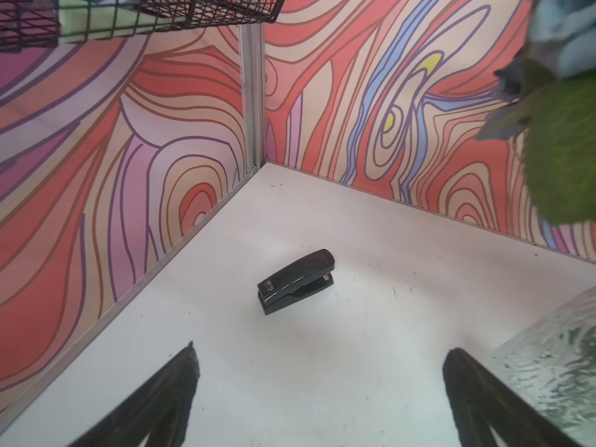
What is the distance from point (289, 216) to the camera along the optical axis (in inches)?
17.47

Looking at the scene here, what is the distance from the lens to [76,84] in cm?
25.0

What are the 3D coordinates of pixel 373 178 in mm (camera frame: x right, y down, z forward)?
(166, -91, 530)

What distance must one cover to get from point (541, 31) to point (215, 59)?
0.433m

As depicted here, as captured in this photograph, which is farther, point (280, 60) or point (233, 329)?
point (280, 60)

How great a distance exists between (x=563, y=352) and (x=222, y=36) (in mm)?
530

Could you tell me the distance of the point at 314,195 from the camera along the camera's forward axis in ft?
1.621

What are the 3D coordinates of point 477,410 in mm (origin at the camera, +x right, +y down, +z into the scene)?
(55, 54, 73)

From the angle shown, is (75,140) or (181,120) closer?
(75,140)

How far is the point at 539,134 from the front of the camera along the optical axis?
7.1cm

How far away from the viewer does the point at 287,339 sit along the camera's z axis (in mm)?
295

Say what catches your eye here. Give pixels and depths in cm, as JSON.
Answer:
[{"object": "black plastic stapler", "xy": [296, 280], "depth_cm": 30.4}]

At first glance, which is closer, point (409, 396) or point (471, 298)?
point (409, 396)

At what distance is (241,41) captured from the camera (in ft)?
1.457

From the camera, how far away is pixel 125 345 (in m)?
0.286

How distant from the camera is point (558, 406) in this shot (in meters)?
0.161

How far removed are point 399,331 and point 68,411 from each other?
13.39 inches

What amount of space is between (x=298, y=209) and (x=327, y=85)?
225 millimetres
